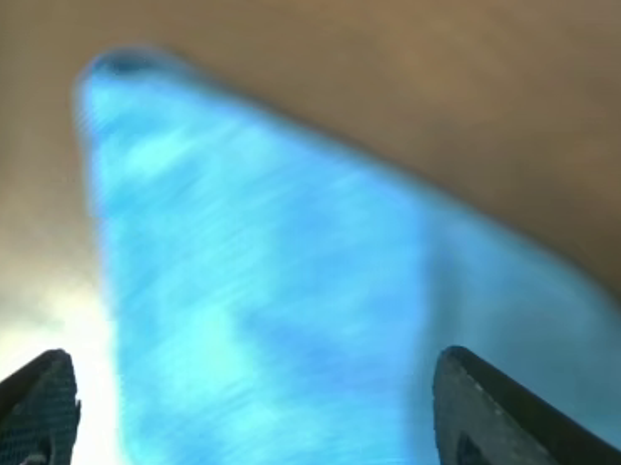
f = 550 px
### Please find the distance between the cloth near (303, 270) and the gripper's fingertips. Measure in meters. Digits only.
0.151

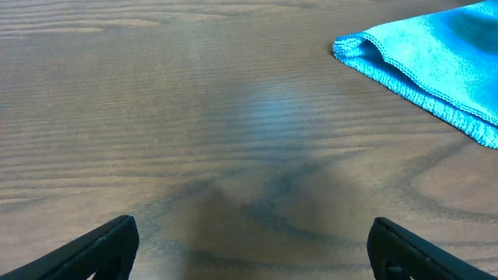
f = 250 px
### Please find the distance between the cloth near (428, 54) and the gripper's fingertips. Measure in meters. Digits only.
0.253

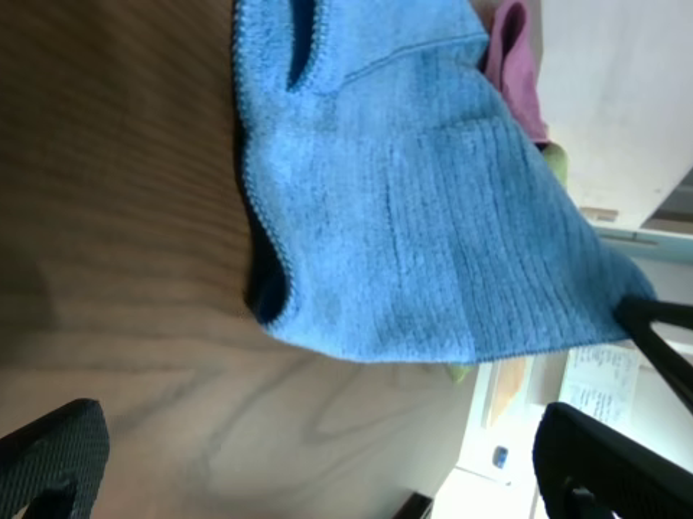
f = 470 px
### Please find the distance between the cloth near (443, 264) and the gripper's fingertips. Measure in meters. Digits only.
0.202

